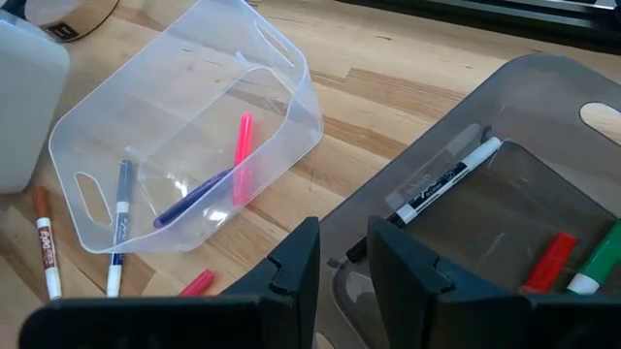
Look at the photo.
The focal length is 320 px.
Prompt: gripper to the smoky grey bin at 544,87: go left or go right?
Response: Looks like right.

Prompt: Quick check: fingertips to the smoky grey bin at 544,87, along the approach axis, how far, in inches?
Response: About 3.4 in along the axis.

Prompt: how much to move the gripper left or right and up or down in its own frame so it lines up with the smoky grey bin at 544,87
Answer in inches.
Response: Go 4.7 in to the right and 1.6 in up.

